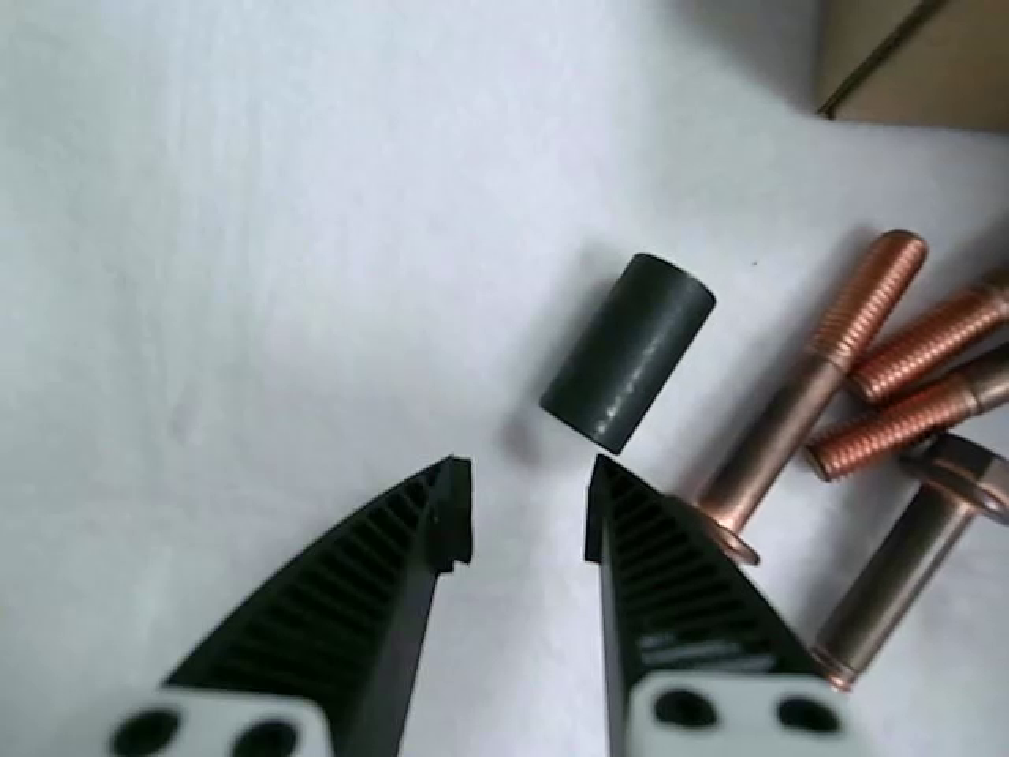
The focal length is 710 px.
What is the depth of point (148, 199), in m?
0.15
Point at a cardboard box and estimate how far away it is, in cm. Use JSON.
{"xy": [915, 65], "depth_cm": 11.7}
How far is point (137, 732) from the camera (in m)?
0.07
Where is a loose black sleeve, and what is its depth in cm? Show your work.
Location: (628, 354)
Endpoints: (576, 431), (682, 269)
Size in pixels = sqrt((682 - 576)^2 + (431 - 269)^2) = 194 px
True size ≈ 3.5 cm
Distance = focal length * true size / size in pixels = 710 * 3.5 / 194 = 12.8 cm
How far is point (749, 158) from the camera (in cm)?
14.8
